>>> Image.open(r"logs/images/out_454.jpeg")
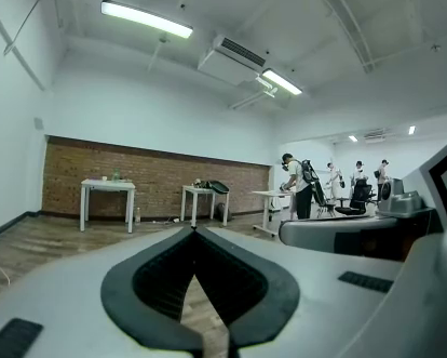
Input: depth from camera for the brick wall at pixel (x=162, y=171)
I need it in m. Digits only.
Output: 3.23
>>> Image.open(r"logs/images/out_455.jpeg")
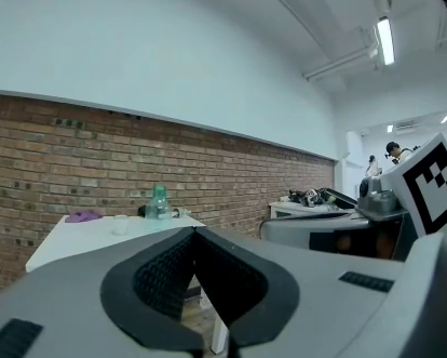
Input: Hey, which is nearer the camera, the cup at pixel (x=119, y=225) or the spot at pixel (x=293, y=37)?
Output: cup at pixel (x=119, y=225)
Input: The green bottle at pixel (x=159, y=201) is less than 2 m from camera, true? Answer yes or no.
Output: Yes
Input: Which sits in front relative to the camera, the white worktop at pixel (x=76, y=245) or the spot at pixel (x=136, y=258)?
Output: spot at pixel (x=136, y=258)
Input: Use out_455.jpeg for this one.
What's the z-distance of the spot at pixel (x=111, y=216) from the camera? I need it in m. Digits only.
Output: 0.89
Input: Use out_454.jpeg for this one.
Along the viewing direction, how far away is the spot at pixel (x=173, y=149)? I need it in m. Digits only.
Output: 3.22
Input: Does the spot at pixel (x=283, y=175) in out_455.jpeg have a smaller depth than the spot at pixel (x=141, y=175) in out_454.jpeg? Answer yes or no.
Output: Yes
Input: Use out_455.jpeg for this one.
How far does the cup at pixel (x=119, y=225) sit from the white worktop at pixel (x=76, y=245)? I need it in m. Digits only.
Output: 0.20
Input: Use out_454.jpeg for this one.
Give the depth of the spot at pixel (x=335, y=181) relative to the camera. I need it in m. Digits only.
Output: 5.14
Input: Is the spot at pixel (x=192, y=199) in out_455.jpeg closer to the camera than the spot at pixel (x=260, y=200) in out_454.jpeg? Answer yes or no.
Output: Yes
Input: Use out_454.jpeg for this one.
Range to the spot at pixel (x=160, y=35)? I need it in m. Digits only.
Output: 1.66
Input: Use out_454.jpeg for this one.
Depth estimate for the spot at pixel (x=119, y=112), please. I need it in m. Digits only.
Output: 2.47
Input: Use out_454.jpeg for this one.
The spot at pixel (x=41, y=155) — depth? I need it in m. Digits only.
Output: 1.74
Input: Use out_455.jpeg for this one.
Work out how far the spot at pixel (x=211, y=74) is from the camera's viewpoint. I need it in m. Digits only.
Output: 1.21
